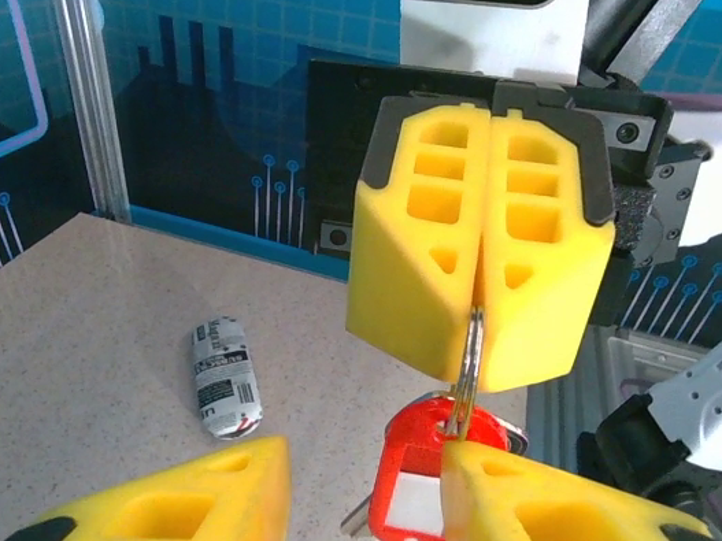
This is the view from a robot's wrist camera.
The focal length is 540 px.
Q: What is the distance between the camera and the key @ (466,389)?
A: 0.086 m.
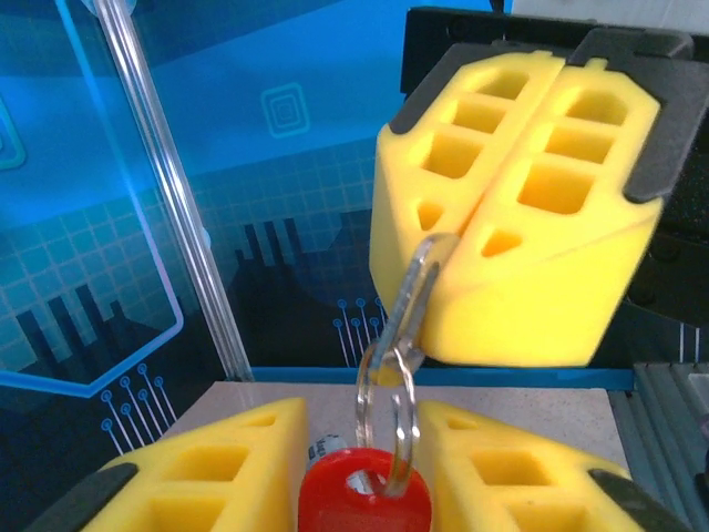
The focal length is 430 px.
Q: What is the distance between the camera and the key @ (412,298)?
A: 0.062 m.
